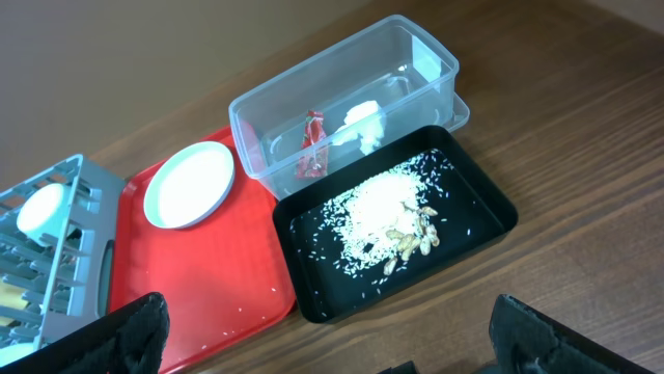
Provide the 3D position vector of the small red wrapper in the camera's frame, axes x right, y down, z forward, in cm.
Answer:
(-2.2, -2.9, 45.8)
